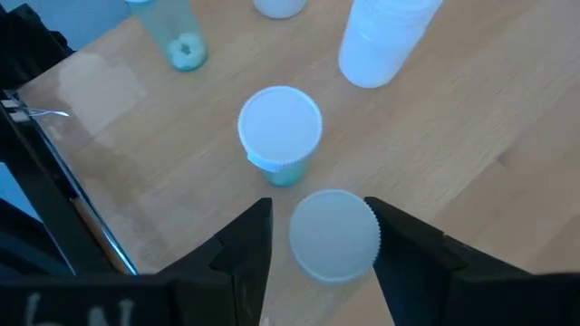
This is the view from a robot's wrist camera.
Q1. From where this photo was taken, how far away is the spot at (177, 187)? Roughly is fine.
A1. ~6 inches

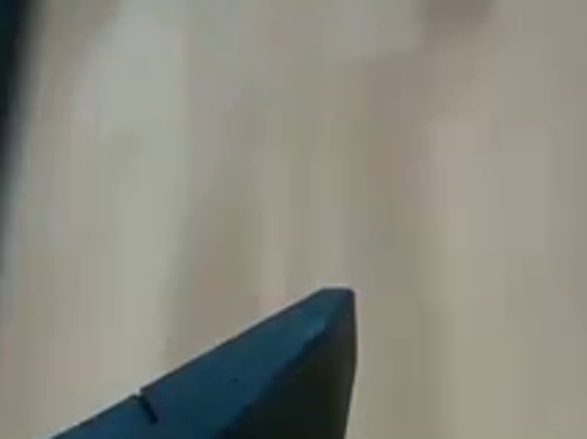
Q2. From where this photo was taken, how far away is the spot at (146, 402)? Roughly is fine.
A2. ~3 inches

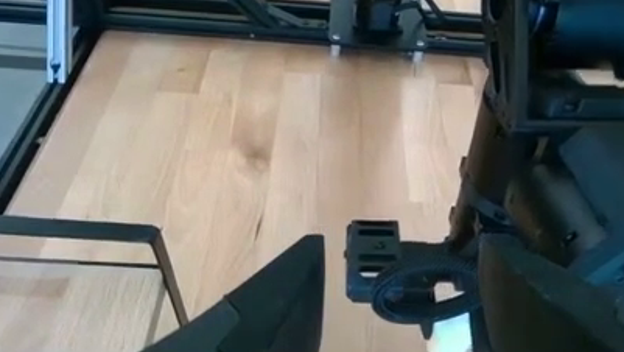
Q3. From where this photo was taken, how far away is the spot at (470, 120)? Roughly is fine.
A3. ~23 inches

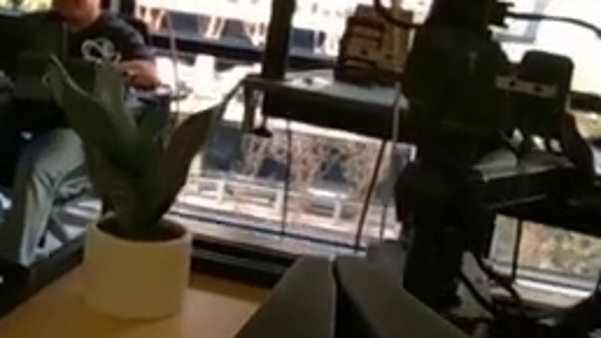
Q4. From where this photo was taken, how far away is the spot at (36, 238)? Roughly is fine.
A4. ~97 inches

